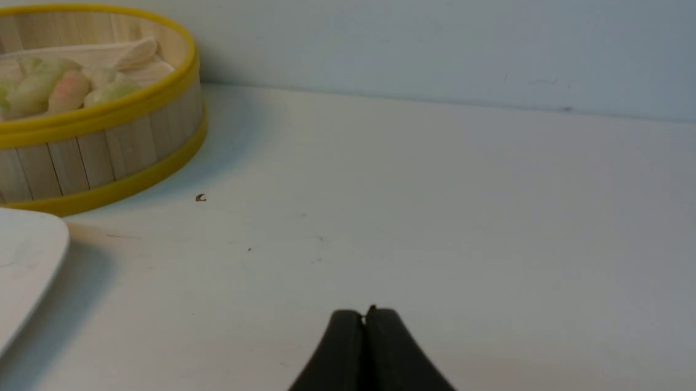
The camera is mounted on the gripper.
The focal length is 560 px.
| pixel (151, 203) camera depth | 41 cm. |
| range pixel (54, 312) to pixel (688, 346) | 36 cm. |
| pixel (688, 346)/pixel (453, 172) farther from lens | Pixel (453, 172). |
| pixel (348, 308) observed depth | 33 cm. |
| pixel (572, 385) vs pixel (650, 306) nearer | Pixel (572, 385). |
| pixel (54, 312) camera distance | 32 cm. |
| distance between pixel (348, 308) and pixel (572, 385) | 13 cm. |
